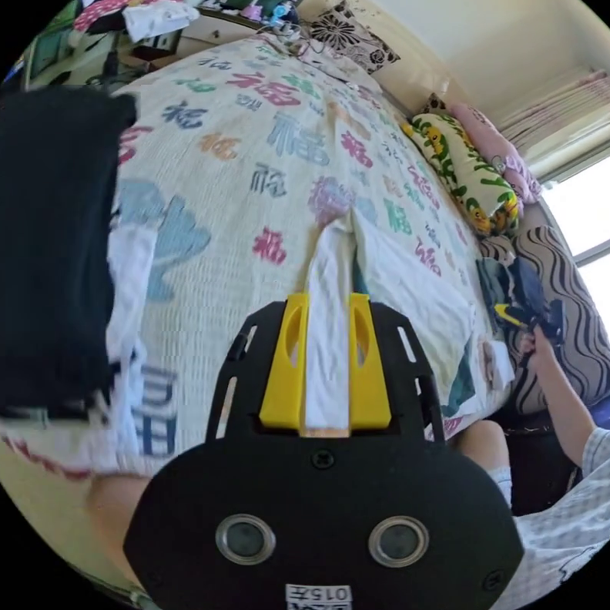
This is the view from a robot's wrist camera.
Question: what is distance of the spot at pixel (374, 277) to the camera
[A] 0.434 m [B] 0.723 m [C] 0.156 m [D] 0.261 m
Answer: A

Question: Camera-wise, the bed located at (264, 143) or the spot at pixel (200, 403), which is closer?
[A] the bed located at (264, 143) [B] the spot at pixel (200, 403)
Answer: B

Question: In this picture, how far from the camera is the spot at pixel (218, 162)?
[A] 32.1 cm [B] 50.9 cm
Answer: A

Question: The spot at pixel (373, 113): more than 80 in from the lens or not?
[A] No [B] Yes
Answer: A

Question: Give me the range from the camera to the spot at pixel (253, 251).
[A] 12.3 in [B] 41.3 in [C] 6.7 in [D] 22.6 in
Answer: A

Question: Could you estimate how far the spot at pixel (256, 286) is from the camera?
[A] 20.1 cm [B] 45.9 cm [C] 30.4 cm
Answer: C

